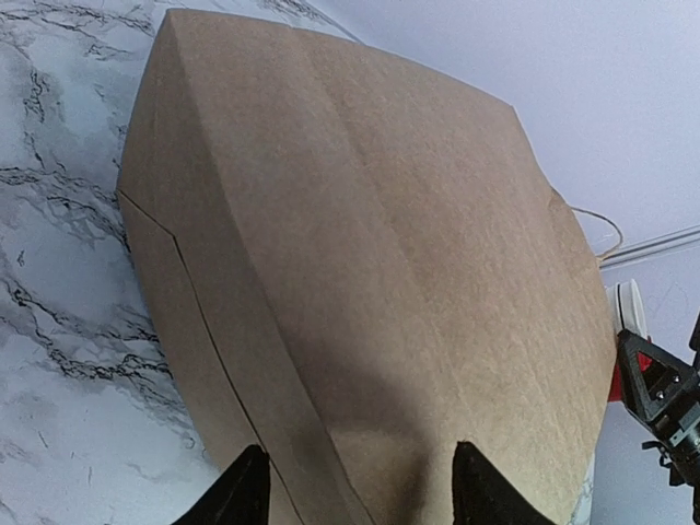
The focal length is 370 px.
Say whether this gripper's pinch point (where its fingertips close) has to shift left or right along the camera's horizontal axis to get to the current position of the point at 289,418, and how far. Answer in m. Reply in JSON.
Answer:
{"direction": "left", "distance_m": 0.019}

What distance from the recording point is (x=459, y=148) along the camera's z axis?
0.571ft

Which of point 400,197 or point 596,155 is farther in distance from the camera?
point 596,155

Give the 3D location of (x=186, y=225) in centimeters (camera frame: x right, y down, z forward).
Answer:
(-5.4, -1.4, 10.9)

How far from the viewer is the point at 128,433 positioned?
15.5 centimetres

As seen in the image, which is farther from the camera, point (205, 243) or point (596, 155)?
point (596, 155)

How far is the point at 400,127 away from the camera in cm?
14.5

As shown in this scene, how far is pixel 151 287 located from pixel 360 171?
0.11 meters

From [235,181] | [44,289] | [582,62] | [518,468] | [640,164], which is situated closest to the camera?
[235,181]

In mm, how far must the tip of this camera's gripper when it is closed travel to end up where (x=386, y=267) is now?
58

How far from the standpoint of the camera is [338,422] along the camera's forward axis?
0.08 metres

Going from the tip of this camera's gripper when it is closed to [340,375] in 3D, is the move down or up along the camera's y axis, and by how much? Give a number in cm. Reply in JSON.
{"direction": "up", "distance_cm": 2.7}

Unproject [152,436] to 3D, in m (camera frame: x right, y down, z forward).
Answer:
(-0.109, 0.089, 0.163)

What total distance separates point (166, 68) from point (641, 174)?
29.23 inches

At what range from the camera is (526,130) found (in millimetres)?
506

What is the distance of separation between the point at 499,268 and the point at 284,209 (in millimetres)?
105

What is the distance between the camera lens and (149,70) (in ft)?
0.35

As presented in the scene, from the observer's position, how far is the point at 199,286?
11.3 centimetres

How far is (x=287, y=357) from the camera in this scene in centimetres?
8.4

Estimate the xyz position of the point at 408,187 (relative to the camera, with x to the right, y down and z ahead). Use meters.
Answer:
(0.019, -0.030, 0.133)

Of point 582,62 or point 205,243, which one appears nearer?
point 205,243

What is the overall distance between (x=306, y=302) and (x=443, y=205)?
0.08m

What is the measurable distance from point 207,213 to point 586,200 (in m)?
0.74

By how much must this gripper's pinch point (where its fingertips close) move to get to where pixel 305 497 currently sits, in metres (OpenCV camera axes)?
(-0.016, 0.016, 0.004)

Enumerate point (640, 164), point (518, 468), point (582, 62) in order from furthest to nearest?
point (640, 164), point (582, 62), point (518, 468)

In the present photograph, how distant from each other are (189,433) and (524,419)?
0.17 m

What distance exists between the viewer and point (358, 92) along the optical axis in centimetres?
13.6
